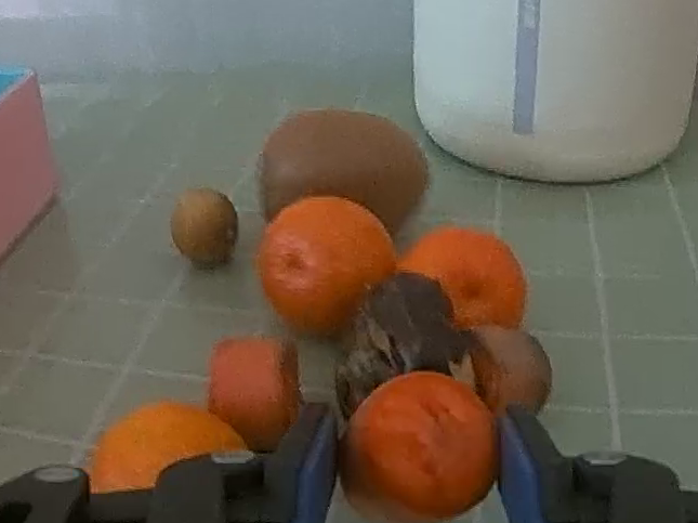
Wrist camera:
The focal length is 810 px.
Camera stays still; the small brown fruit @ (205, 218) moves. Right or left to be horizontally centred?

Right

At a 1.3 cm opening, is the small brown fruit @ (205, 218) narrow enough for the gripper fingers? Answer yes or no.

No

